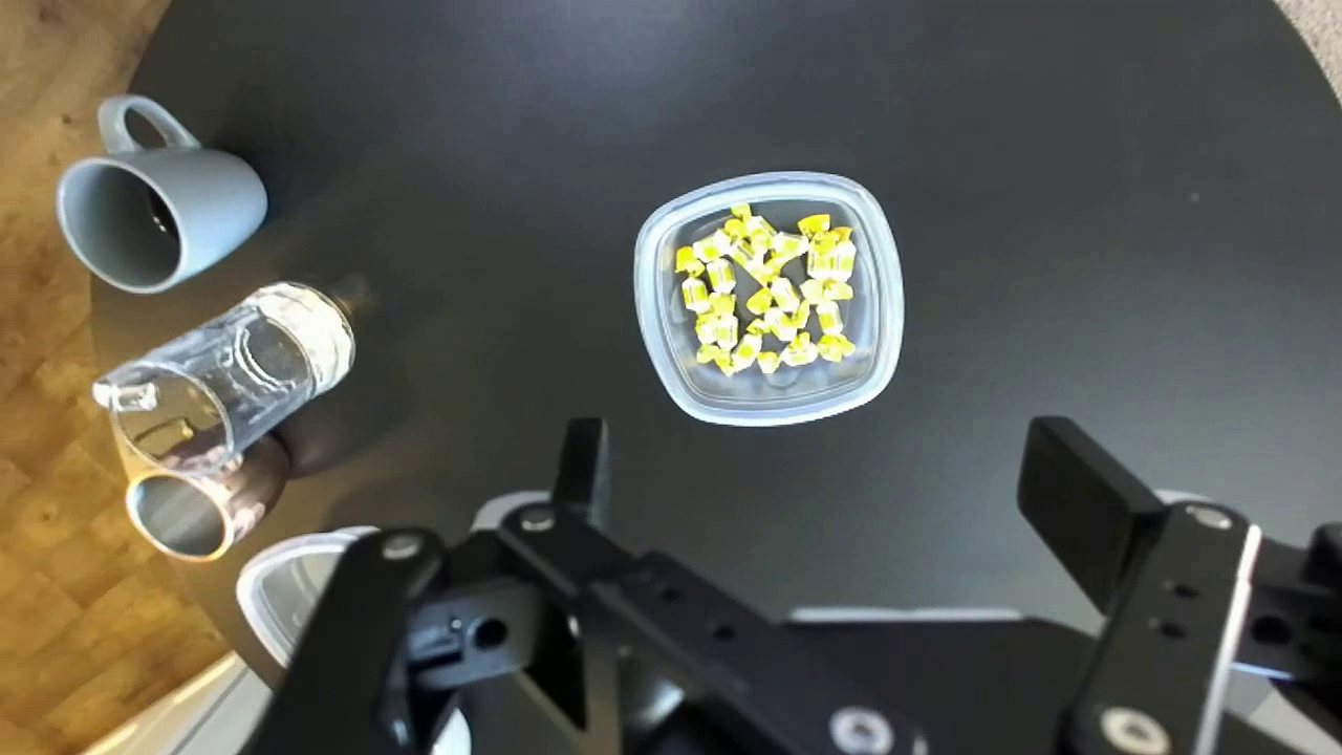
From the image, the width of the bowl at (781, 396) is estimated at 18.6 cm.
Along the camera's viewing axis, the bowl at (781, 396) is 59.5 cm out.
